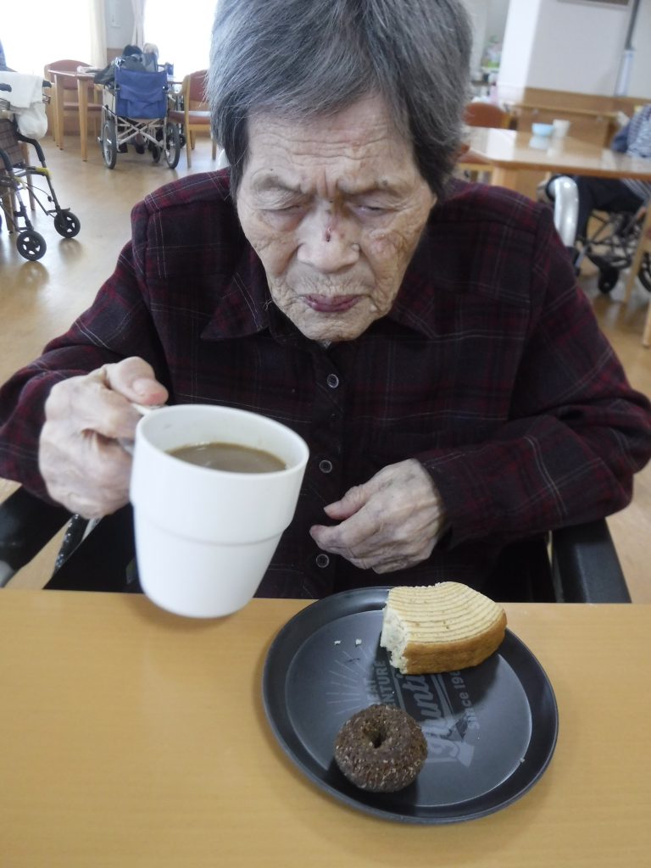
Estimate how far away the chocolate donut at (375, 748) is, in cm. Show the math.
Edge pixels: (334, 748), (427, 748)
True size ≈ 7.2 cm
Size in pixels = 427 − 334 = 93 px
Focal length ≈ 720 px
Depth = focal length × true size / size in pixels = 720 × 7.2 / 93 = 55.7 cm
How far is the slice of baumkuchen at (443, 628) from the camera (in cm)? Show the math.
Edge pixels: (382, 628), (506, 628)
True size ≈ 11.9 cm
Size in pixels = 506 − 382 = 124 px
Depth = focal length × true size / size in pixels = 720 × 11.9 / 124 = 69.1 cm
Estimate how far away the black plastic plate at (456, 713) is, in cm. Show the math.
Edge pixels: (263, 706), (557, 706)
True size ≈ 26.1 cm
Size in pixels = 557 − 263 = 294 px
Depth = focal length × true size / size in pixels = 720 × 26.1 / 294 = 63.9 cm
